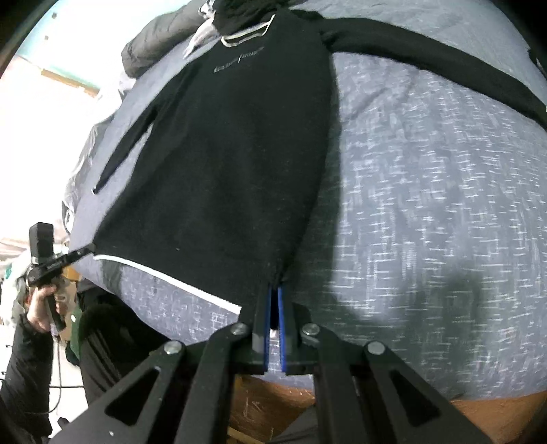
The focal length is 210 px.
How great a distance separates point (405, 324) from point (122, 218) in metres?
0.418

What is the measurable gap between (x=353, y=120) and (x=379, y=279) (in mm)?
170

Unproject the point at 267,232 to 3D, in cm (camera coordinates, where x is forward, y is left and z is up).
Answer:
(18.0, 0.5, 0.2)

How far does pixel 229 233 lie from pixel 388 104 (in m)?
0.230

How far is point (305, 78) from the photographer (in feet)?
0.738

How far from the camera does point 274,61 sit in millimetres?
262

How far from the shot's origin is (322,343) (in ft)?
0.230

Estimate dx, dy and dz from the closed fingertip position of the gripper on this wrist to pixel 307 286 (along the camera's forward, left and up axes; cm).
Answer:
(4.1, -2.8, -0.7)

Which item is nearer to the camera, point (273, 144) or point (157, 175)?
point (273, 144)

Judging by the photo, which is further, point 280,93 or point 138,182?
point 138,182

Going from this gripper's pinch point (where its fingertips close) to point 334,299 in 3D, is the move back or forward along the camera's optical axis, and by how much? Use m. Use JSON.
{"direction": "forward", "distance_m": 0.027}

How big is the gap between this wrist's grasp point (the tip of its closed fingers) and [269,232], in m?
0.062

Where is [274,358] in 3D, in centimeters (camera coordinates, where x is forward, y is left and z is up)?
(16.5, -0.1, -11.2)

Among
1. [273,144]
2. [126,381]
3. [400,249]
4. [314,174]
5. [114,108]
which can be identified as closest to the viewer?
[126,381]

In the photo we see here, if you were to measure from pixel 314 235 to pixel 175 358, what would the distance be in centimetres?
14.6

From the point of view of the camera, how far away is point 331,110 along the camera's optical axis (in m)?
0.211

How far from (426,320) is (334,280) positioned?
0.272 ft

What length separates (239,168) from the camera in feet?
0.724

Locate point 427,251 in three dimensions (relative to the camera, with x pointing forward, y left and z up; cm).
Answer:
(12.8, -11.7, -1.3)

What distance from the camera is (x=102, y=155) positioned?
0.646 m

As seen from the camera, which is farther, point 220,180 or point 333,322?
point 220,180

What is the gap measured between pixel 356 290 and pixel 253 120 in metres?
0.223

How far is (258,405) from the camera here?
580mm

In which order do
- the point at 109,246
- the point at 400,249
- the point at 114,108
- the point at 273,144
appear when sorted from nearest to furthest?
the point at 400,249 < the point at 273,144 < the point at 109,246 < the point at 114,108

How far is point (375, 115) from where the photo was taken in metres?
0.184

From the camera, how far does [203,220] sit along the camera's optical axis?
223mm

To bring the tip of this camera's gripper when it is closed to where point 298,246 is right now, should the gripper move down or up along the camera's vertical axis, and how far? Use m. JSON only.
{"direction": "up", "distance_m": 0.026}
